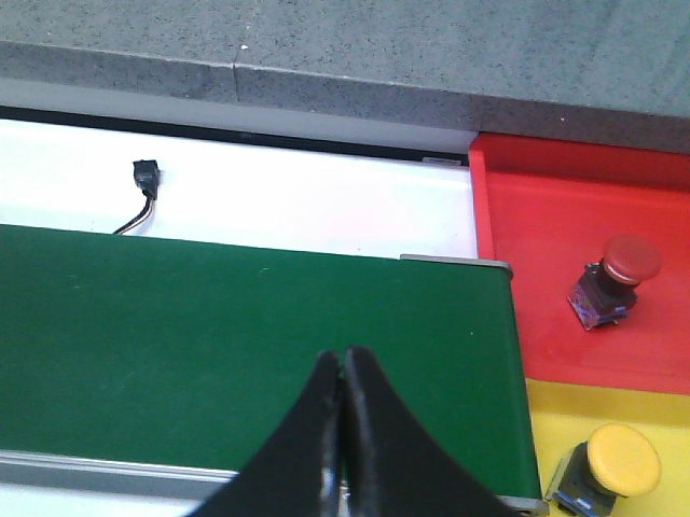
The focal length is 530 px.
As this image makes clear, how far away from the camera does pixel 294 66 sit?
1.495 ft

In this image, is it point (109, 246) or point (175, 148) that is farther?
point (175, 148)

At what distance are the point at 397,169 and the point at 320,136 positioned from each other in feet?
0.271

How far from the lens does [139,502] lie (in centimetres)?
33.1

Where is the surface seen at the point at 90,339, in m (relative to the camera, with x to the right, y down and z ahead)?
(-0.151, 0.056, 0.321)

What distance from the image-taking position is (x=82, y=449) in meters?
0.283

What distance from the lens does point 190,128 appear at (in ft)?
1.754

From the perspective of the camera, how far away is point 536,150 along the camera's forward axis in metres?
0.492

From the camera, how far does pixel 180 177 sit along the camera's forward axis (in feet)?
1.636

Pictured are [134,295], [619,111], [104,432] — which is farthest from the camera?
[619,111]

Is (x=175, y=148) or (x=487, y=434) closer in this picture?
(x=487, y=434)

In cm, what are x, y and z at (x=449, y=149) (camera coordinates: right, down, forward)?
(10.5, -9.5, 52.1)

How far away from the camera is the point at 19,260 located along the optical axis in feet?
1.153

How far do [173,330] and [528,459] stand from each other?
0.718 feet

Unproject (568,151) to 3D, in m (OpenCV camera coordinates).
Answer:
(0.208, -0.087, 0.489)

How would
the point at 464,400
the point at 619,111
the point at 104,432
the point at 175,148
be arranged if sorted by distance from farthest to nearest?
1. the point at 175,148
2. the point at 619,111
3. the point at 464,400
4. the point at 104,432

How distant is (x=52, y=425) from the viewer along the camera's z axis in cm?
28.9

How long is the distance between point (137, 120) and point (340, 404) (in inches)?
20.15

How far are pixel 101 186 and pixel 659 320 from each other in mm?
488

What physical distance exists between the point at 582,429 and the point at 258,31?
41.8 cm

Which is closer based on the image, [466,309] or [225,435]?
[225,435]

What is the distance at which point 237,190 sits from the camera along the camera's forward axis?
19.42 inches

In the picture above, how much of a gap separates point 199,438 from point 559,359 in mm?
267
